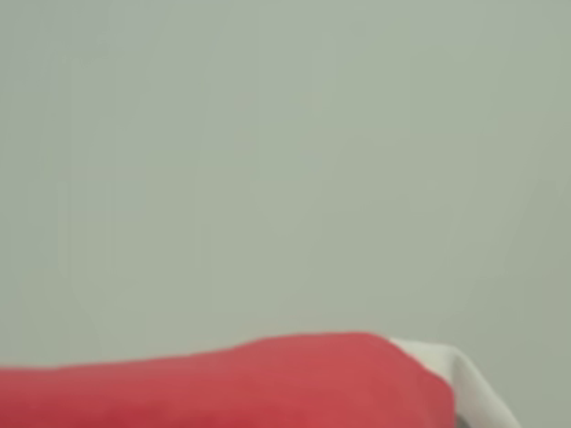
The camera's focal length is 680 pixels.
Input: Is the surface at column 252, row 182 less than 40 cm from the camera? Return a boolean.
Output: False
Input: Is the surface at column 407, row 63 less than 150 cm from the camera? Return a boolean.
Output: True
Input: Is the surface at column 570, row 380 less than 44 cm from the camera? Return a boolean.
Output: False
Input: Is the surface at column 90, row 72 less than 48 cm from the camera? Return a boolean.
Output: False
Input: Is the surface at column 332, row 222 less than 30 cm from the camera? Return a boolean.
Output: False
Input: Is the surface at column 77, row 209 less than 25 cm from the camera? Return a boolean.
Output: False
